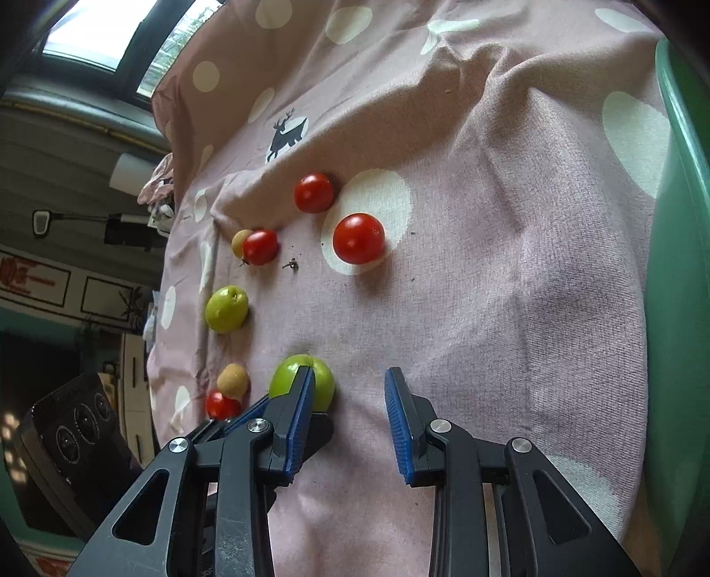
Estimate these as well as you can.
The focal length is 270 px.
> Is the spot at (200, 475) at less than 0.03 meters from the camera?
No
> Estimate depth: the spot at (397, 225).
Roughly 0.145 meters from the viewpoint.
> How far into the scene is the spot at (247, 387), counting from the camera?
That's 0.196 meters.
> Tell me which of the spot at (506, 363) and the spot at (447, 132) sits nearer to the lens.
Closer: the spot at (506, 363)
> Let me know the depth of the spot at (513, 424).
The depth is 0.079 meters.
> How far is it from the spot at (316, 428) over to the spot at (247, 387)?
I'd say 0.105 meters.
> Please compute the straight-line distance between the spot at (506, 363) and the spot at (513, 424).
roughly 0.023 meters
